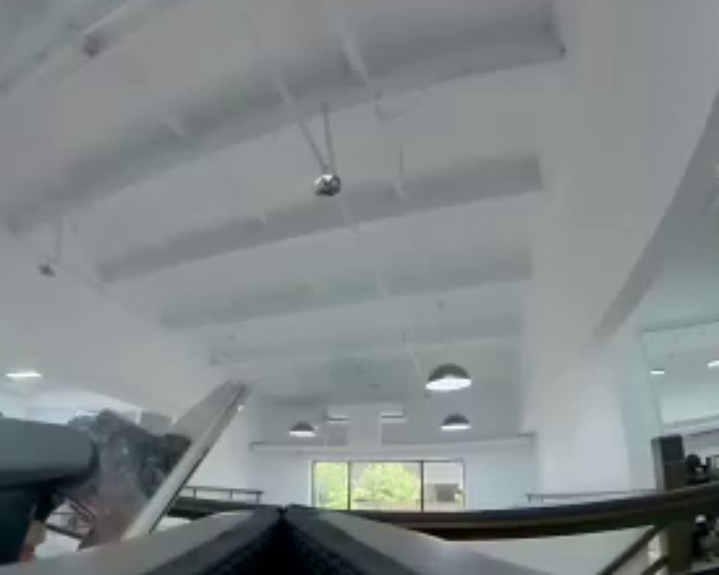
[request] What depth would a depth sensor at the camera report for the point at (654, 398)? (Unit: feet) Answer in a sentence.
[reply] Its depth is about 10.3 ft.
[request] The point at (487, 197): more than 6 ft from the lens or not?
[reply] Yes
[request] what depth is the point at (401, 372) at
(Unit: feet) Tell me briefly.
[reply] Around 23.3 ft.
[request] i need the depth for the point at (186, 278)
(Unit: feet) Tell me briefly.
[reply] 16.4 ft, roughly.
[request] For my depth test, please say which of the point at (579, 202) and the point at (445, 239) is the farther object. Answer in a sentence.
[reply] The more distant is the point at (445, 239).
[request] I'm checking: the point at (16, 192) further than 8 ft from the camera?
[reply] Yes
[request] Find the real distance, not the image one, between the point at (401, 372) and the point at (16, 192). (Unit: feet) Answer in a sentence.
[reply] The distance is about 20.9 ft.
